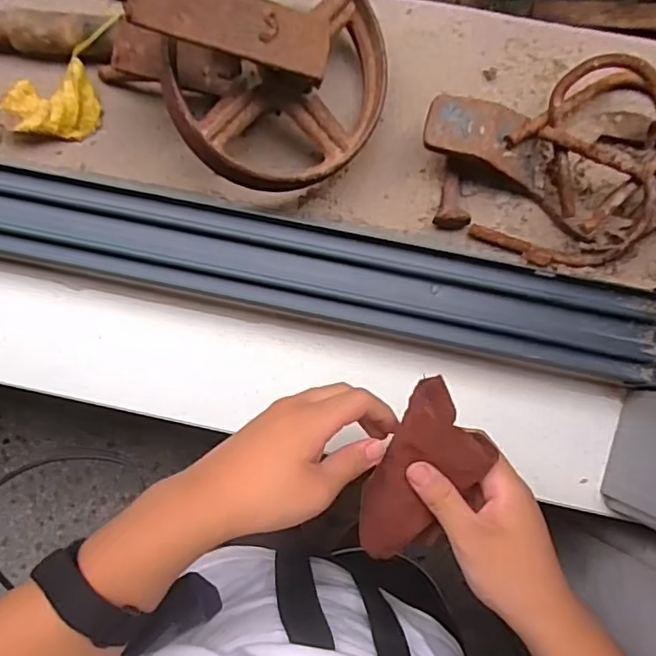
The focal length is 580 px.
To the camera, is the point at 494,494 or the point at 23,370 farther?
the point at 23,370

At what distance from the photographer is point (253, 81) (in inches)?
18.77

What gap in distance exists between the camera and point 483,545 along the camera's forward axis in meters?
0.353

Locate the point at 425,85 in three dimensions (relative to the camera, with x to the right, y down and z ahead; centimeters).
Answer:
(8.4, -20.7, 53.8)

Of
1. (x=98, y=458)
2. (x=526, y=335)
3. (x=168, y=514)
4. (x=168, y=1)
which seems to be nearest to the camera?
(x=168, y=514)

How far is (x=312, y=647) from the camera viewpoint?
36.7 centimetres

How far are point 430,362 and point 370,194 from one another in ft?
0.518

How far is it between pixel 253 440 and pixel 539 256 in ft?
0.990

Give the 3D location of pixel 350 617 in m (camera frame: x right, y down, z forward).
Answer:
(0.018, 0.228, 0.430)

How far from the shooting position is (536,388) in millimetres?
493

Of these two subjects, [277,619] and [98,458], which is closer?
[277,619]

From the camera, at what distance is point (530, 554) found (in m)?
0.348

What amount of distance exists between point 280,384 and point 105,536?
0.700 ft

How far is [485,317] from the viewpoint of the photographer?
0.497 meters

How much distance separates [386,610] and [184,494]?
0.243 meters

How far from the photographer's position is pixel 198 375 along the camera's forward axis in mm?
494

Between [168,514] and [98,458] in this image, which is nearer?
[168,514]

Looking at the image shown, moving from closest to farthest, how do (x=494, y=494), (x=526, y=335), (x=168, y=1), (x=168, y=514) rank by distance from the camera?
(x=168, y=514) → (x=494, y=494) → (x=168, y=1) → (x=526, y=335)

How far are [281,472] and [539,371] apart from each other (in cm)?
27.1

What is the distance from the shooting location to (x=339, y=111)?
52.4cm

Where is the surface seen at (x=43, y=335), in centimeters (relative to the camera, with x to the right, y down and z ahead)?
(-25.5, 0.8, 50.4)

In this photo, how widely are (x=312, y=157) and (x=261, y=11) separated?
0.419 ft

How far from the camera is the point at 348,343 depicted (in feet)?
1.651
